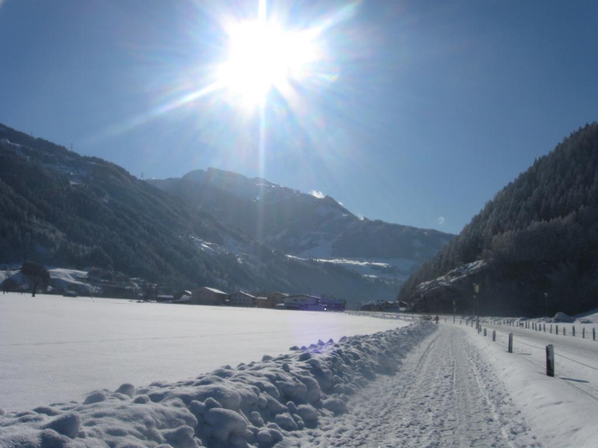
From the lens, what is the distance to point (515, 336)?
3509 centimetres

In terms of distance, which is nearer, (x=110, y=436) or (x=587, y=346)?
(x=110, y=436)

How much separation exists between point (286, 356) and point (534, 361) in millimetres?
11079

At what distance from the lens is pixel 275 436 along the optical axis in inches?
257

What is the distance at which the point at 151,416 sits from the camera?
5.55 m

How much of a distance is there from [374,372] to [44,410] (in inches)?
367

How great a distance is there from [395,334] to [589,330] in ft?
99.7

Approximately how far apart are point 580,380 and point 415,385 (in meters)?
5.27

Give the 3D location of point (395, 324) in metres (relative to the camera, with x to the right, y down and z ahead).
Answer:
(10.49, 10.93, 48.31)

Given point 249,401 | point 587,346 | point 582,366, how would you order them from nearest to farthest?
point 249,401
point 582,366
point 587,346

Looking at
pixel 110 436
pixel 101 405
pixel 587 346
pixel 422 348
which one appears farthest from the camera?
pixel 587 346

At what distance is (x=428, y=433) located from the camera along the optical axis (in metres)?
7.41

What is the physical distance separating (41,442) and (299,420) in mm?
4205

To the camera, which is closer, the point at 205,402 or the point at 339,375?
the point at 205,402

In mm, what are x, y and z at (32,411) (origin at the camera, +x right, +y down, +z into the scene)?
(-3215, 2265, 5371)

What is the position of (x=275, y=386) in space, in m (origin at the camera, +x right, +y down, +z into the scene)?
(-0.43, 2.98, 8.16)

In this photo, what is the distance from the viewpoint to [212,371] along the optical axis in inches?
341

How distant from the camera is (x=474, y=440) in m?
7.20

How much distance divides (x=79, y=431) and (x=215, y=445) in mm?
1774

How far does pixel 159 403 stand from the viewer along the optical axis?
6.02 meters

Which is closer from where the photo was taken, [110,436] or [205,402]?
[110,436]

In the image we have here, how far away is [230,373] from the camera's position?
27.6ft

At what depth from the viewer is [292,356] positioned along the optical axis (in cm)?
1197
